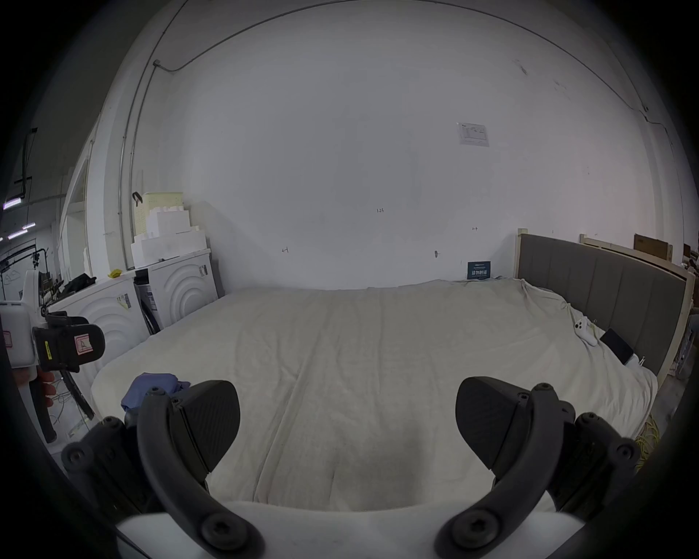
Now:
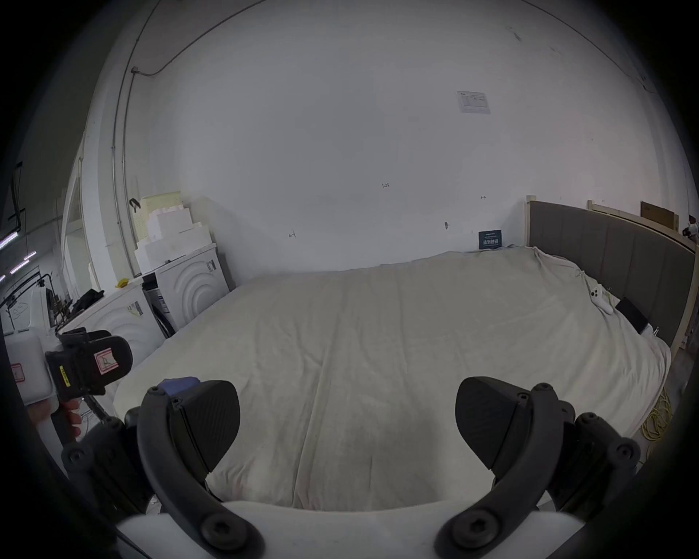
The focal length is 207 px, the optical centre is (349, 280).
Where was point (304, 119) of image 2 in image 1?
[309, 138]
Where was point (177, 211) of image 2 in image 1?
[177, 212]
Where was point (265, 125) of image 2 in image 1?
[272, 139]
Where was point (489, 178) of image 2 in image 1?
[482, 209]
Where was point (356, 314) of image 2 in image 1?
[337, 334]
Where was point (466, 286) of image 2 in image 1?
[449, 314]
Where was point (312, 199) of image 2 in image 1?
[308, 217]
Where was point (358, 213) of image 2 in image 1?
[351, 235]
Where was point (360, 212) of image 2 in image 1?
[353, 234]
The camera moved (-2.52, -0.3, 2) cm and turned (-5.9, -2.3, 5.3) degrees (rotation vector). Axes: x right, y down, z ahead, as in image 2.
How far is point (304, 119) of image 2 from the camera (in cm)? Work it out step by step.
Same point in image 1: (309, 138)
Lens distortion: too large to triangulate
Depth ≈ 102.7 cm
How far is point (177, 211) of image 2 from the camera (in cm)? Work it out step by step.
Same point in image 1: (177, 212)
Lens distortion: too large to triangulate
Depth ≈ 100.4 cm
